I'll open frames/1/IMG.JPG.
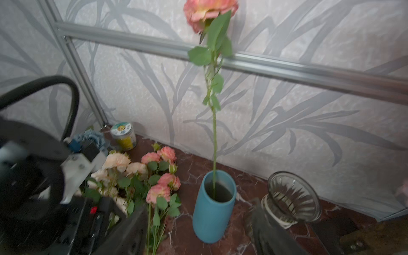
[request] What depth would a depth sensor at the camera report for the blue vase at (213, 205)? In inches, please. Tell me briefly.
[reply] Estimated at 10.6in.
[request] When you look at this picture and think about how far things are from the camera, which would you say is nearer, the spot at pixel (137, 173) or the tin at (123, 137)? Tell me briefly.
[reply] Looks like the spot at pixel (137, 173).
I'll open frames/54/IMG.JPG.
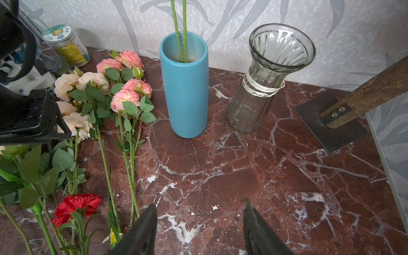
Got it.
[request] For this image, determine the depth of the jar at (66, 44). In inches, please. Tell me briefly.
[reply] About 16.8in from the camera.
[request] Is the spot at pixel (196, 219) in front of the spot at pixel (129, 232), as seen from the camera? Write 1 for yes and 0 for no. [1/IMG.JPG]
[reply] 0
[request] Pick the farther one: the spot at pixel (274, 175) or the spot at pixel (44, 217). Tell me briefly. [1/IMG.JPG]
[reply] The spot at pixel (274, 175) is the farther one.
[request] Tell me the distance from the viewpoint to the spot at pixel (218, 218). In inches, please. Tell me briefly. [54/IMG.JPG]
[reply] Close to 12.2in.
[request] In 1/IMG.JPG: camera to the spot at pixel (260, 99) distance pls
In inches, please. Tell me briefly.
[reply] Roughly 16.3in from the viewpoint.
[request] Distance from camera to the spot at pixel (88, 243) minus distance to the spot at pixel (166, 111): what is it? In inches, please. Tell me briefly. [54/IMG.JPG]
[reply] About -5.7in.
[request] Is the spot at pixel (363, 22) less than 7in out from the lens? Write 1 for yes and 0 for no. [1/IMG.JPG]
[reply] 0
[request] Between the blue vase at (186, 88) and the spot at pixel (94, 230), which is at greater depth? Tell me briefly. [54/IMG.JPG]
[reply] Looks like the spot at pixel (94, 230).
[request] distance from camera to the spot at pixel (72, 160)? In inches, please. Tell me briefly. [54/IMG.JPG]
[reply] Its depth is about 13.1in.
